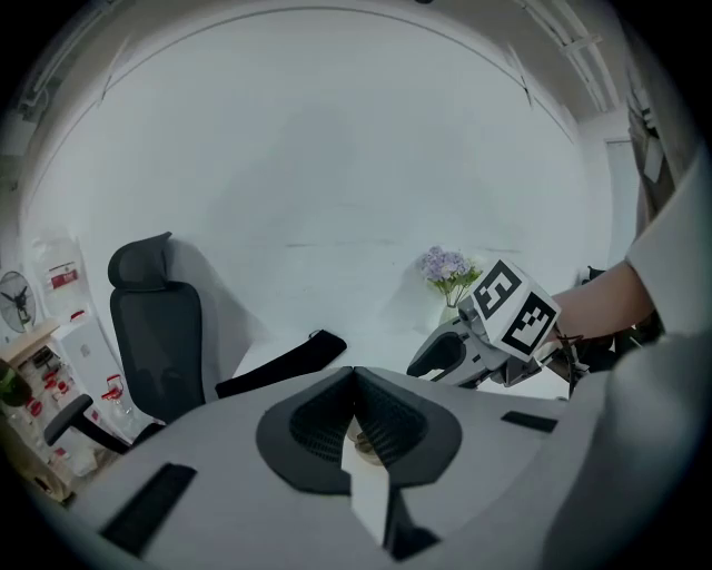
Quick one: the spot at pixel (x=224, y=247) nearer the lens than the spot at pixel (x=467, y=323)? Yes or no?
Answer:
no
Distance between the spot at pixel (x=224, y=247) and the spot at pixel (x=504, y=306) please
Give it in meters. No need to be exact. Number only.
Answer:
0.62
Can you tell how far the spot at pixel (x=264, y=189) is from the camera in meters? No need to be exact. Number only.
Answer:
0.39
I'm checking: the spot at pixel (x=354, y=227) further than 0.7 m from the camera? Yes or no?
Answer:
no
